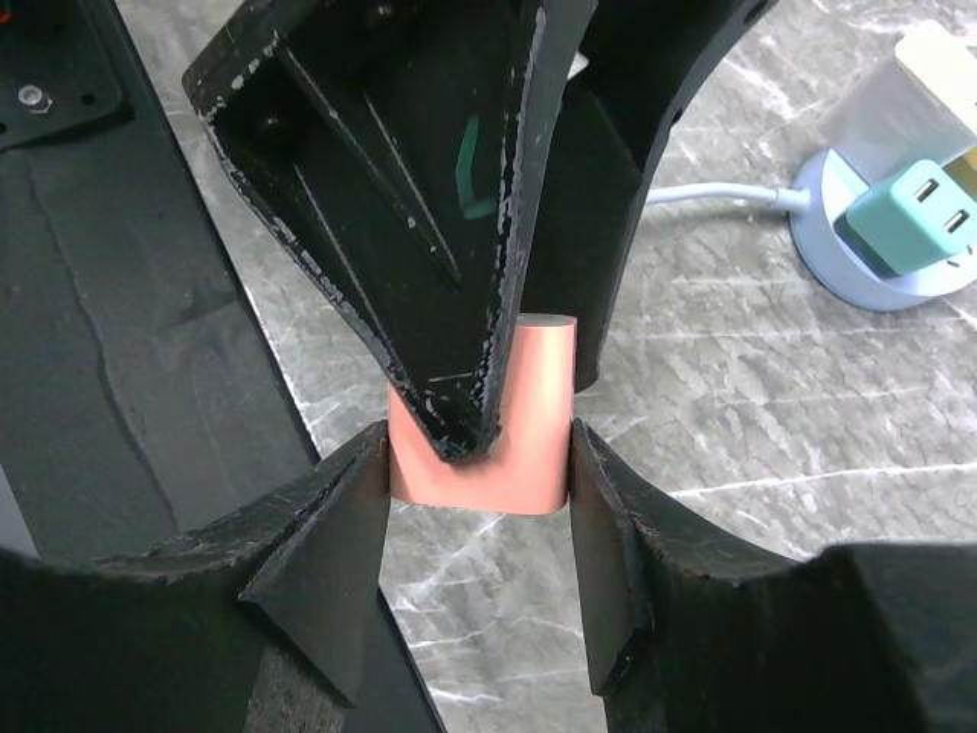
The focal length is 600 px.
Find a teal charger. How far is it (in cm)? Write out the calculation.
Pixel: (913, 220)
Edge pixels: (885, 180), (932, 264)
Size in pixels = √((932 - 885)² + (264 - 180)²) = 96 px
Physical size ≈ 4.3 cm
Distance = focal length × physical size / size in pixels = 600 × 4.3 / 96 = 26.9 cm
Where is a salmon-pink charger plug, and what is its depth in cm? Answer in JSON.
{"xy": [521, 477], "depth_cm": 12.9}
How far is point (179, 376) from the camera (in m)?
0.272
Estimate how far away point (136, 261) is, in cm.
27.8
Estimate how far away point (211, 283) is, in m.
0.282
